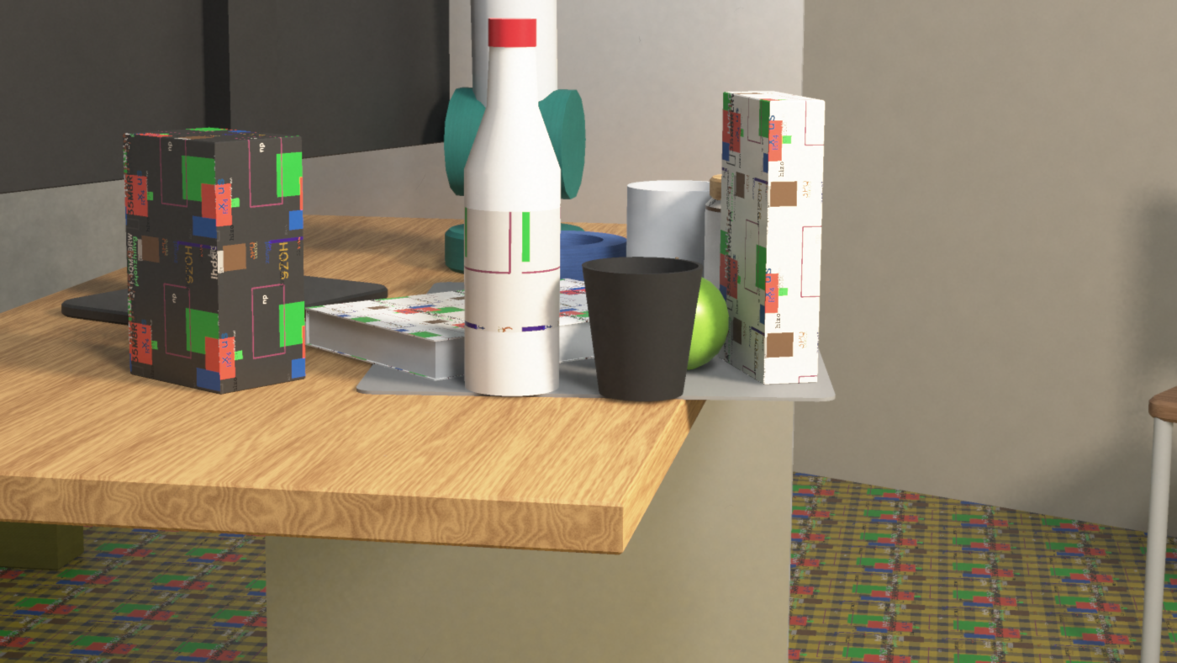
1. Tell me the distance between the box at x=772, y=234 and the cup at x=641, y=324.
Best guess: 11 cm.
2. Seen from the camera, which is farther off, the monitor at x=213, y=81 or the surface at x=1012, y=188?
The surface at x=1012, y=188, I'd say.
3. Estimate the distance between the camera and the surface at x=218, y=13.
That's 157 cm.
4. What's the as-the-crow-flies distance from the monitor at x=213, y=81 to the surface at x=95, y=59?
Approximately 11 cm.
